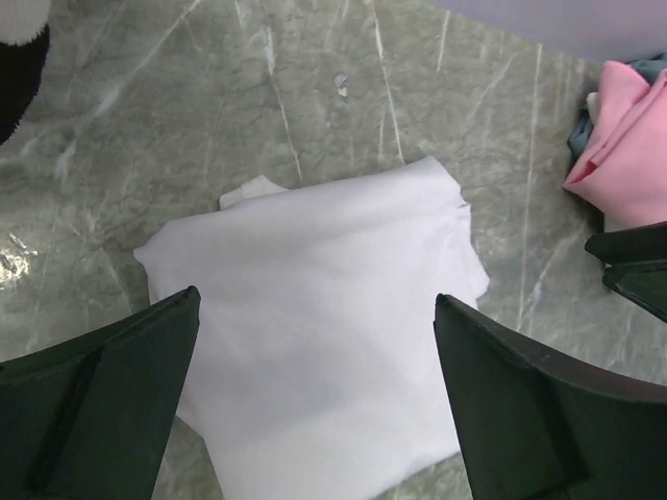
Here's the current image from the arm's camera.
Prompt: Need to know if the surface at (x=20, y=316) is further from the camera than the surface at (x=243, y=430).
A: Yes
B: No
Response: B

